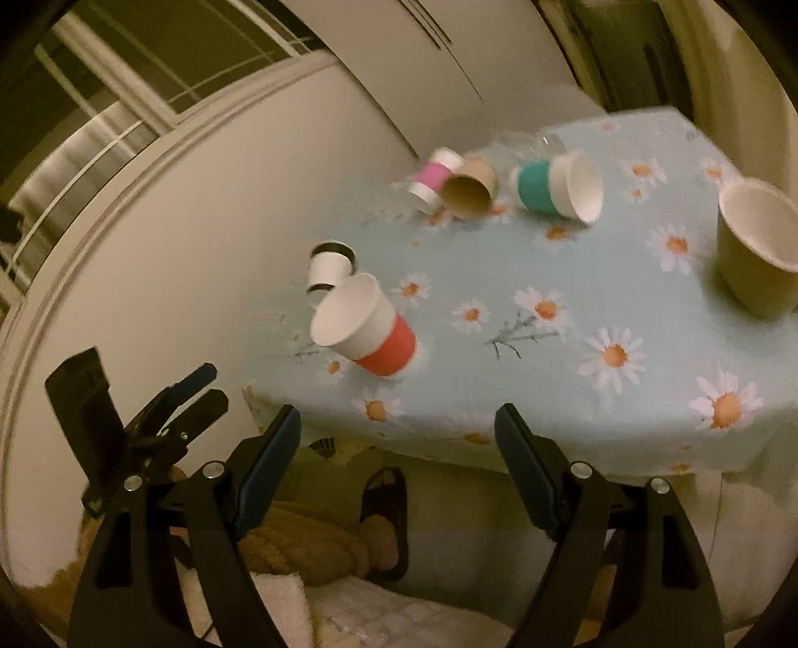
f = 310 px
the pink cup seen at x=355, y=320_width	6.0 cm
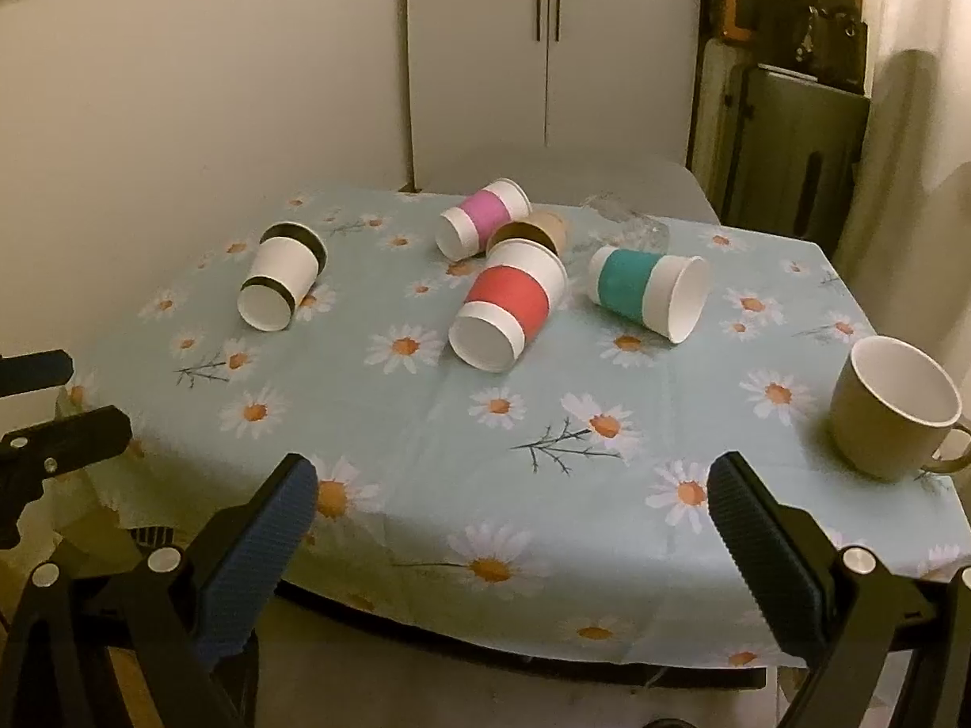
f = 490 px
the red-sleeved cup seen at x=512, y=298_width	5.9 cm
